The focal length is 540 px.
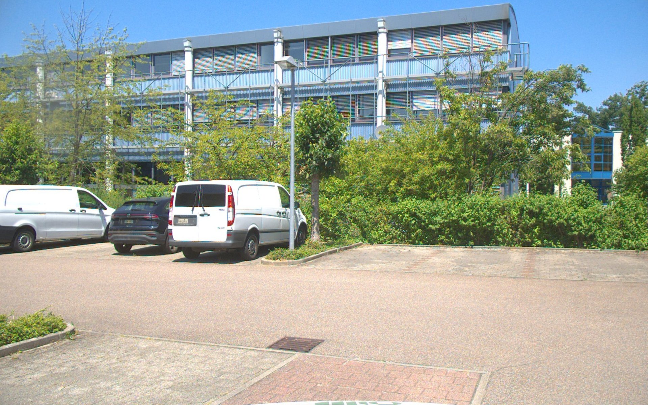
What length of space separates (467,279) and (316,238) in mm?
5375

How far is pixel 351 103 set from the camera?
34.9 m

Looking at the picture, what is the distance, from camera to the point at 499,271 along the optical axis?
10.8m

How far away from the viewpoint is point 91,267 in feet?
40.8

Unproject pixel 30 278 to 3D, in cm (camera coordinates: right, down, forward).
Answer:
(-607, 153, 1108)

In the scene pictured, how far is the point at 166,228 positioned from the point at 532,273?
30.1ft

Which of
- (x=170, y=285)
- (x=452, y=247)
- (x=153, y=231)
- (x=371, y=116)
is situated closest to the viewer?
(x=170, y=285)

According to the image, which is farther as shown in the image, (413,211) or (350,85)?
(350,85)

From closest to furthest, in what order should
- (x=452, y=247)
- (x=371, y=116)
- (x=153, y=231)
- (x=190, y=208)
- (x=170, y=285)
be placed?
(x=170, y=285)
(x=190, y=208)
(x=153, y=231)
(x=452, y=247)
(x=371, y=116)

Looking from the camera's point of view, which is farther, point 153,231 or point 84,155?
point 84,155

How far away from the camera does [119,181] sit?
2953 centimetres

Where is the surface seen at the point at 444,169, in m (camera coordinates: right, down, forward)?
(3.77, -0.94, 17.82)

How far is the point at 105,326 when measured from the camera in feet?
23.1

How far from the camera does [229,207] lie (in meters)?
12.6

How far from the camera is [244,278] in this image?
34.5 feet

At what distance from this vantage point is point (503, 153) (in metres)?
18.4

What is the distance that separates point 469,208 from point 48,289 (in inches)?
428

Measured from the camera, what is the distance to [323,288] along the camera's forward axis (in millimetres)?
9311

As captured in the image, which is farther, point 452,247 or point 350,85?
point 350,85

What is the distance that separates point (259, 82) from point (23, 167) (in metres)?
15.4

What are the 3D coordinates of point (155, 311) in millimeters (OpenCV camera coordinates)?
(-2531, 1559, 7935)

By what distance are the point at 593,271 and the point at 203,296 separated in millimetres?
7350

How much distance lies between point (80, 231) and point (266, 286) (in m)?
10.3
